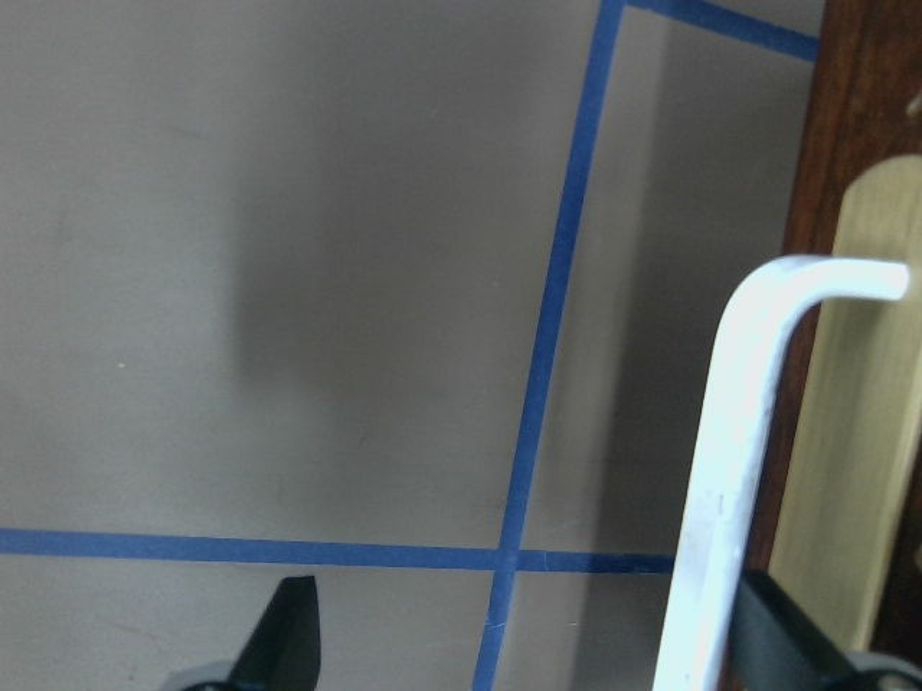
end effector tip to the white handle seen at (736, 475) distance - 6.1 centimeters
